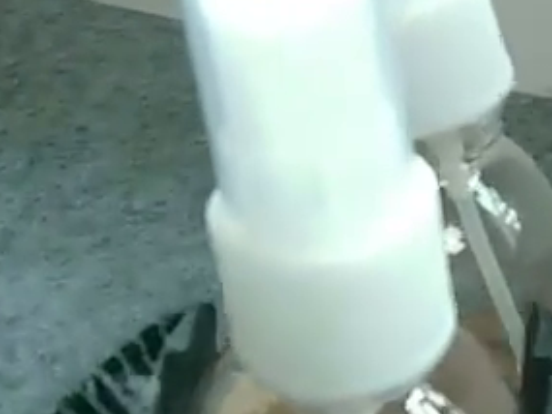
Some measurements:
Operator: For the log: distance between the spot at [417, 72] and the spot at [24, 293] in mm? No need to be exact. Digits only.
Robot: 180
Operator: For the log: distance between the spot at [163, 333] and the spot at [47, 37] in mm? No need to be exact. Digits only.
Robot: 301
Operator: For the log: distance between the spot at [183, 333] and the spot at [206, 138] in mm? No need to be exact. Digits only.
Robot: 204
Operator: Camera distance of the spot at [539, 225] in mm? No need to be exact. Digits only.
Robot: 125
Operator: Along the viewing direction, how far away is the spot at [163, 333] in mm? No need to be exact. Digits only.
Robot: 113
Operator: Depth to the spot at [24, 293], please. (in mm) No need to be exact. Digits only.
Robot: 256
